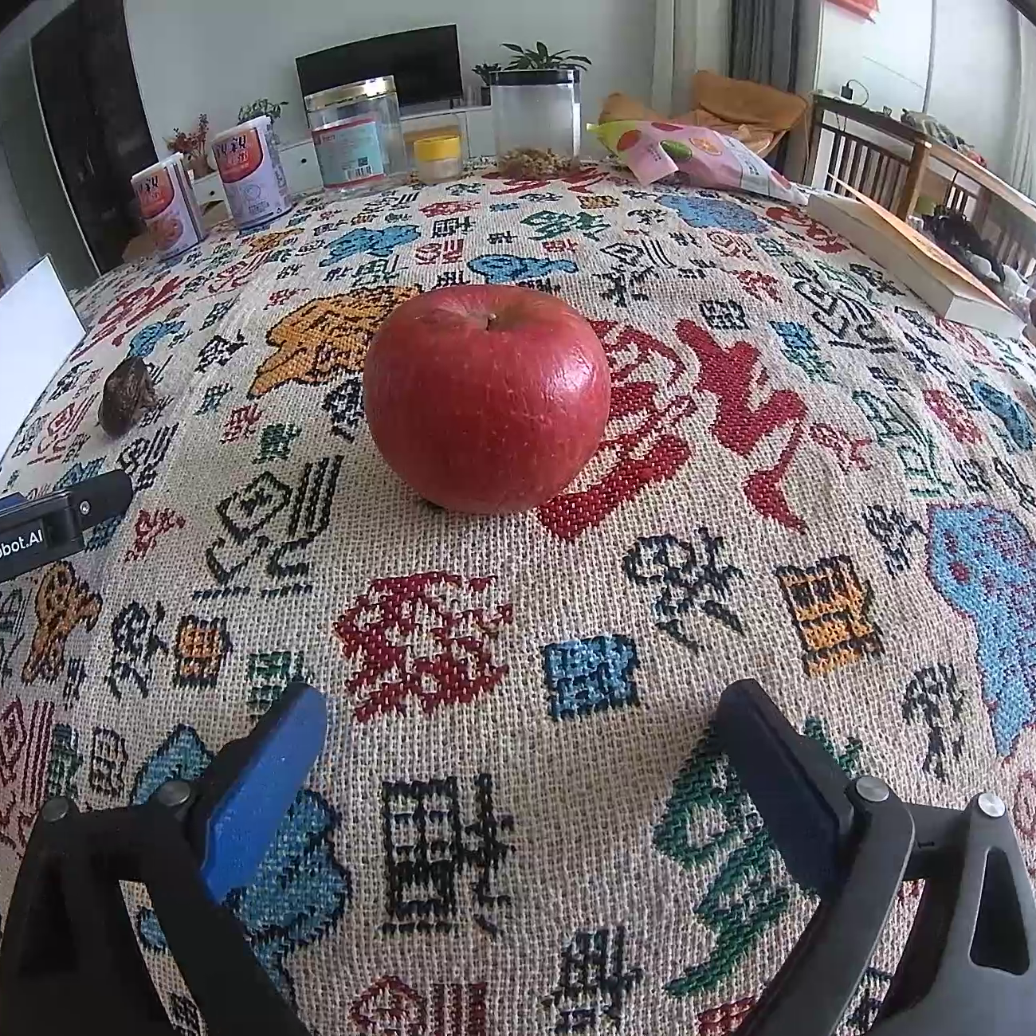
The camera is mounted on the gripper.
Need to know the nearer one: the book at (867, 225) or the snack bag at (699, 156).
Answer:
book
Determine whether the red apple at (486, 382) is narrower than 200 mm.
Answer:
yes
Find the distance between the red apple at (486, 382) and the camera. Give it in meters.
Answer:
0.106
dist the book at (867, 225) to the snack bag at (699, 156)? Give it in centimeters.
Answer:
16.4
